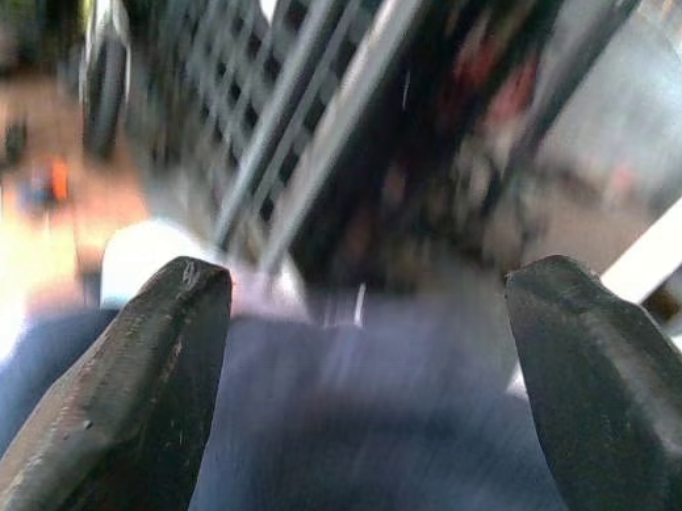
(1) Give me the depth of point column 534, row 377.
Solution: Around 3.7 inches.
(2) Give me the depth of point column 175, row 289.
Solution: Around 3.2 inches.
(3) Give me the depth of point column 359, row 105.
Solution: Around 38.9 inches.
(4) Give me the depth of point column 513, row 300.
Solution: Around 4.1 inches.
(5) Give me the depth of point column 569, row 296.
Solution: Around 3.3 inches.
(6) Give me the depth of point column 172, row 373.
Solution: Around 2.7 inches.
